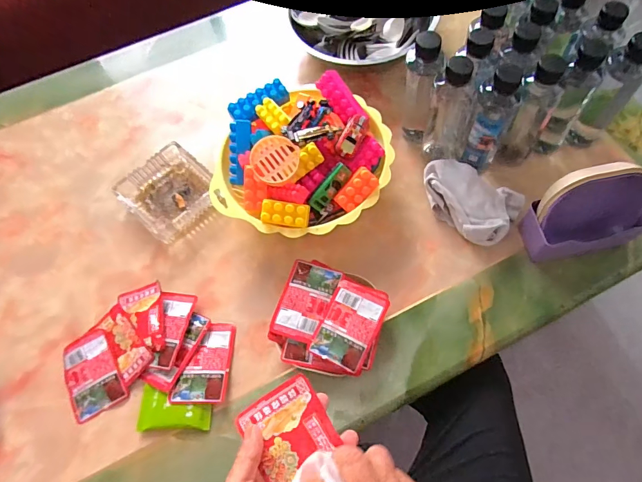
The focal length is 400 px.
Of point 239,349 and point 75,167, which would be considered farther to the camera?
point 75,167

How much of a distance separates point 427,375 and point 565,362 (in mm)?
621

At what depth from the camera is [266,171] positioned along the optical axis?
20.41 inches

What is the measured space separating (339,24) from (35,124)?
550 mm

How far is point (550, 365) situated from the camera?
91.9cm

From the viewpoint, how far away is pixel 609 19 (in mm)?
478

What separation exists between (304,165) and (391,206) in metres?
0.15

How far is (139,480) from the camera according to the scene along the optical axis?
0.49 m

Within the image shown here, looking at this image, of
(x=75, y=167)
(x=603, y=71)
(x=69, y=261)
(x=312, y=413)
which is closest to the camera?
(x=312, y=413)

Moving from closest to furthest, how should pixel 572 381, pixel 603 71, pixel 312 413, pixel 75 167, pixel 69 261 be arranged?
pixel 312 413, pixel 603 71, pixel 69 261, pixel 75 167, pixel 572 381

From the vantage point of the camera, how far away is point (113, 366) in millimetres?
542

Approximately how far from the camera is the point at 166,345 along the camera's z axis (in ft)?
1.76

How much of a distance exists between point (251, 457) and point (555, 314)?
408 millimetres

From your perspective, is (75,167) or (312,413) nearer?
(312,413)

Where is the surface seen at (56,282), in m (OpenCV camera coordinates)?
(-0.379, 0.060, 0.618)

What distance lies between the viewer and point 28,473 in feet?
1.67

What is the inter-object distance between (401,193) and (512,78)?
21.2 cm

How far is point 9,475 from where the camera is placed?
0.52m

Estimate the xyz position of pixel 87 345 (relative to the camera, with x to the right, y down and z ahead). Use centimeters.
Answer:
(-30.0, 13.6, 55.2)

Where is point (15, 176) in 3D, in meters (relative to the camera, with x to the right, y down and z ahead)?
(-0.495, -0.105, 0.703)

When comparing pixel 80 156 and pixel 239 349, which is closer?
pixel 239 349

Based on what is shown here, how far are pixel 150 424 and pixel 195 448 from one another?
2.50 inches

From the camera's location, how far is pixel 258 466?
1.080ft
